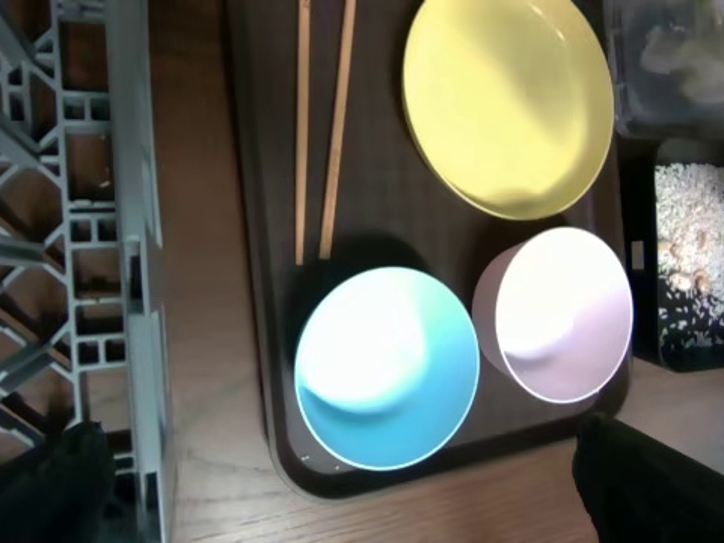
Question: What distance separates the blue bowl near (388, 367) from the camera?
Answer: Approximately 335 millimetres

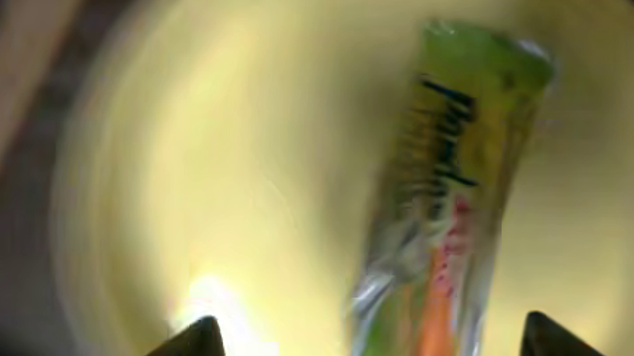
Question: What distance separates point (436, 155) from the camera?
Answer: Approximately 138 millimetres

